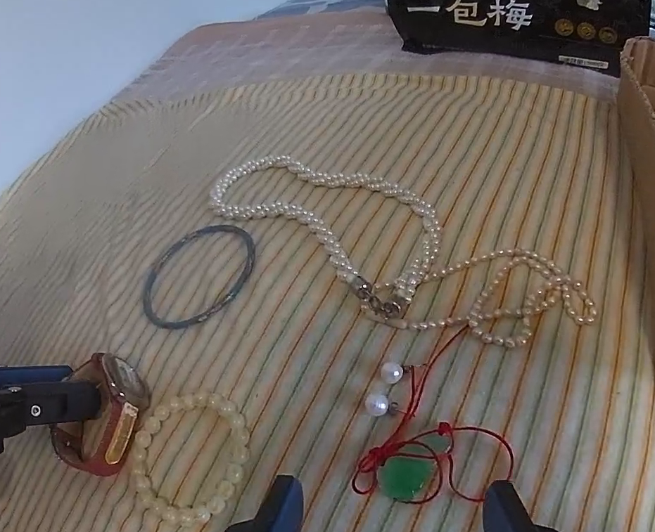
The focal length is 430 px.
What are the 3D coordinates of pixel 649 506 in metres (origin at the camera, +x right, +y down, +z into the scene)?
(0.113, 0.078, 0.102)

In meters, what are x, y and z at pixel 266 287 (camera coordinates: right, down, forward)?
(-0.030, 0.010, 0.212)

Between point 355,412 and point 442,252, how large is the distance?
0.087 m

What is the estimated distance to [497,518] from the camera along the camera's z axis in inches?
3.48

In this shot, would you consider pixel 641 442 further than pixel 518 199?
No

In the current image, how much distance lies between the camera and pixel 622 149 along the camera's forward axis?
22.9 cm

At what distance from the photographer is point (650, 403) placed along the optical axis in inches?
5.00

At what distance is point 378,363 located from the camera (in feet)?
0.560

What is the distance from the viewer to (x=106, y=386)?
0.178m

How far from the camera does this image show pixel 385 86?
0.335m

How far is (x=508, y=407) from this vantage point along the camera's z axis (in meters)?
0.144

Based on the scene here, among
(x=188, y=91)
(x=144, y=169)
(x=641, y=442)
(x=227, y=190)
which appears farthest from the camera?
(x=188, y=91)

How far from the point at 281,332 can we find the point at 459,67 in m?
0.287

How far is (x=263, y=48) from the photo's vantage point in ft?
1.611

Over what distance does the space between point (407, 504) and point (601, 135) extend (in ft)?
0.849

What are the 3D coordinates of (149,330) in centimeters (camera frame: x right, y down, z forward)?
(-9.7, 3.0, 21.9)

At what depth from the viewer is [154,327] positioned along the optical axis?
21.9 centimetres

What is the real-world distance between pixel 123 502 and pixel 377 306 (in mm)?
144

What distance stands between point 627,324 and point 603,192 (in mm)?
89

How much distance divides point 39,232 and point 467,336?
1.238 feet

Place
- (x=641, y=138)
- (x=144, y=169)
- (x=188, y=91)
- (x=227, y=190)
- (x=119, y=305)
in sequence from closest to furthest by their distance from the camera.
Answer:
(x=641, y=138), (x=119, y=305), (x=227, y=190), (x=144, y=169), (x=188, y=91)

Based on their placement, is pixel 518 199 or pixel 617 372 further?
pixel 518 199

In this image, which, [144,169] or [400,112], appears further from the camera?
[144,169]
